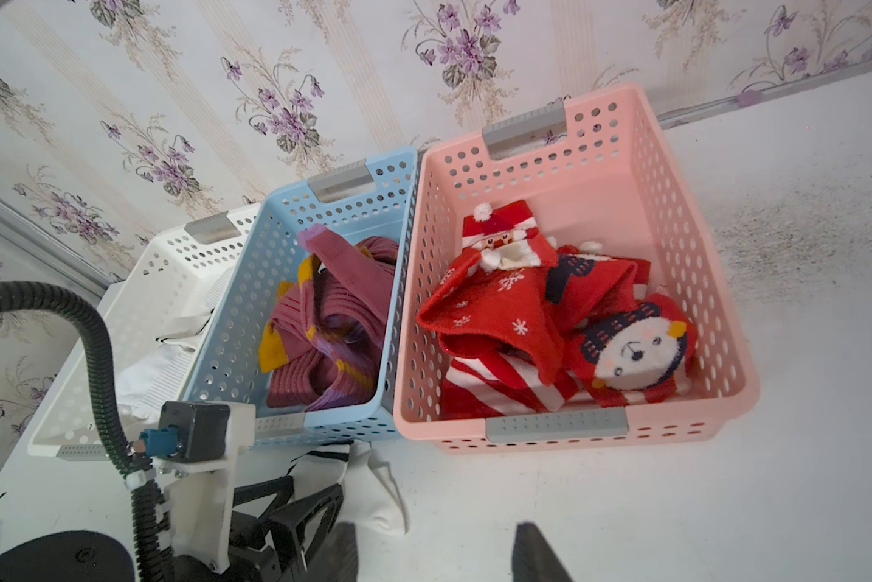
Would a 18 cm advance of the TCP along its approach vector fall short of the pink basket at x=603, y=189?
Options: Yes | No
Yes
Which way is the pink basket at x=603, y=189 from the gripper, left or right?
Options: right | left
right
